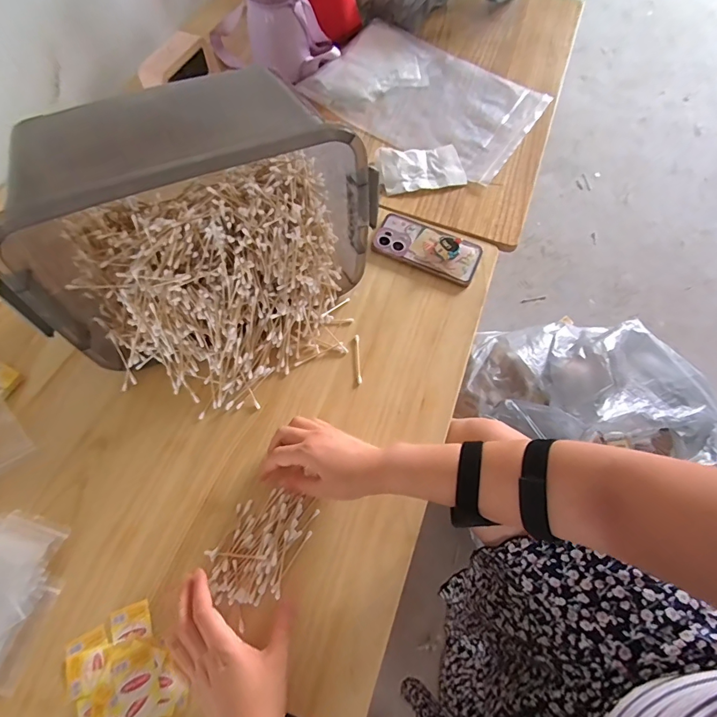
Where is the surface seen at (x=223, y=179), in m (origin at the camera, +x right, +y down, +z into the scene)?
(-0.172, -0.228, 0.537)

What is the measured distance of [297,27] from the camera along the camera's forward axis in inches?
28.92

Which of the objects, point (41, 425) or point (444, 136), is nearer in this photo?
point (41, 425)

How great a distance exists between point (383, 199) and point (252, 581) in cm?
57.8

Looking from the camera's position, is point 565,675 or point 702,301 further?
point 702,301

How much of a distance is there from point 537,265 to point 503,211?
0.67 m

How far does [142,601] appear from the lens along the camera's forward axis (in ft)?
1.47

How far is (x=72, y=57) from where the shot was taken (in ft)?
2.30

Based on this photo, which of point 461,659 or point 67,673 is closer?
point 67,673

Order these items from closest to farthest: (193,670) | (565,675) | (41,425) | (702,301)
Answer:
(193,670) < (565,675) < (41,425) < (702,301)

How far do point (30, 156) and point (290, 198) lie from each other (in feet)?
0.88

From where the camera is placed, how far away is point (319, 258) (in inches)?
21.77

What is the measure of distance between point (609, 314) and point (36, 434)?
1.33 m

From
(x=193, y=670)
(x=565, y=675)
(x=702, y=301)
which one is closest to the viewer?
(x=193, y=670)

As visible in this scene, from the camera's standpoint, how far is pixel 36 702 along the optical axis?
1.325 feet

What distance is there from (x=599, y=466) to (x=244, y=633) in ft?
1.25

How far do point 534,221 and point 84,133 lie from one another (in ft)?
4.35

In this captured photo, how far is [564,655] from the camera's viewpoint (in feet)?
1.42

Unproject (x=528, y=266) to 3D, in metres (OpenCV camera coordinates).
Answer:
(0.516, -0.280, 1.280)

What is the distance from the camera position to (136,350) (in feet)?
1.74

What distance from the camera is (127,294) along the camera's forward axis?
0.49 meters

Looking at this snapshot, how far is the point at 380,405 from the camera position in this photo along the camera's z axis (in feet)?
1.79

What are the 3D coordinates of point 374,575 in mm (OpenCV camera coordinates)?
(18, 241, 468)
